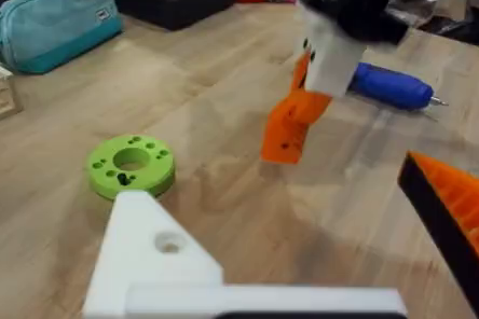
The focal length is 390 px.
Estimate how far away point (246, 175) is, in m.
0.43
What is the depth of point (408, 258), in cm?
36.5
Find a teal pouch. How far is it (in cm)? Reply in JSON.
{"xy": [57, 19], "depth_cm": 57.8}
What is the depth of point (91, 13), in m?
0.64
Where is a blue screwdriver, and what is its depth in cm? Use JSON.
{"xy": [398, 89], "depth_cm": 55.8}
